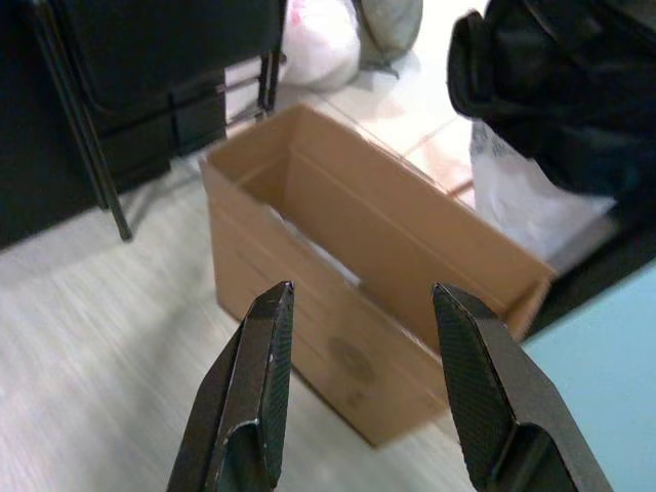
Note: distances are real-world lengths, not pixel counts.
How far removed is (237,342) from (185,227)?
0.886 meters

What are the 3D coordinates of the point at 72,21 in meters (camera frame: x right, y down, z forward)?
(-0.325, -0.277, 0.523)

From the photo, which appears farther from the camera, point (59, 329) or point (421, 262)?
point (59, 329)

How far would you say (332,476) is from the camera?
0.691 meters

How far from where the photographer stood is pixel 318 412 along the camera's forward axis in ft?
2.426

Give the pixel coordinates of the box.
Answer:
(370, 267)

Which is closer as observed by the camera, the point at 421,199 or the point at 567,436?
the point at 567,436

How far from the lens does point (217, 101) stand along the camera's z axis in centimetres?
93.4

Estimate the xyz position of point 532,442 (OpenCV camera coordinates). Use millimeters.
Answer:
(32, 32, 67)

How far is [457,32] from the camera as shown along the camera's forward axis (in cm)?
72.3

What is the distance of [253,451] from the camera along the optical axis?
0.068 metres

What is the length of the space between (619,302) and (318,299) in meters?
0.304

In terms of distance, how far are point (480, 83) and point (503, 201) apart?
0.214 meters

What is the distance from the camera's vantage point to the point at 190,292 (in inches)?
32.62

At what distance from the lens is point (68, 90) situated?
579 millimetres

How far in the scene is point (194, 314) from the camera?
0.805 metres

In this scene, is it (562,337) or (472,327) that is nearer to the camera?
(472,327)

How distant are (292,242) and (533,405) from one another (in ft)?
1.301
